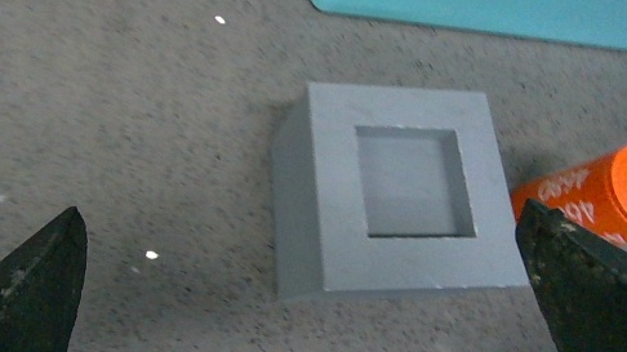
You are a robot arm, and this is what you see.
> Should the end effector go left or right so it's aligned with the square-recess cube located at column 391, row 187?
Right.
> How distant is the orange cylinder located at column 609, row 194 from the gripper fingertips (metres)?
~0.222 metres.
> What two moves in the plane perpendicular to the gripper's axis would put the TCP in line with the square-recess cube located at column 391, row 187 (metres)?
Right by 0.058 metres, then down by 0.076 metres.
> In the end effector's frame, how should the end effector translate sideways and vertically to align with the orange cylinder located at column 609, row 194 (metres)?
Right by 0.167 metres, then down by 0.085 metres.
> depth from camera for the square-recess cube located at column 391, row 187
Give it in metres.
~0.238 metres.
